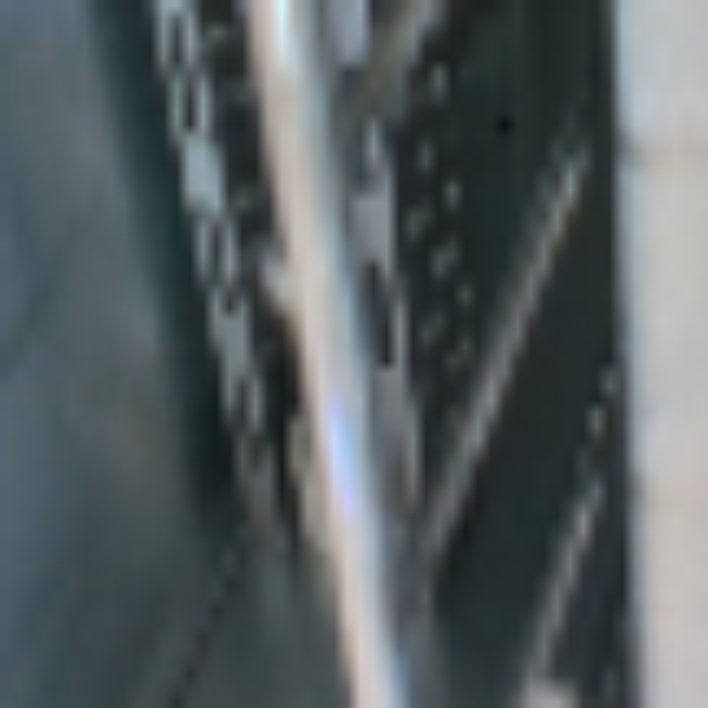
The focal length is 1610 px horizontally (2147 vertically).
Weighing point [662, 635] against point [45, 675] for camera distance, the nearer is point [662, 635].
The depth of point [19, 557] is 20cm.
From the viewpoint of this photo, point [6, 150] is 18cm away.
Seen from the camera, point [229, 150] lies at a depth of 21cm.
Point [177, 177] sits 22cm from the camera.
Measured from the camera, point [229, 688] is 24cm away.
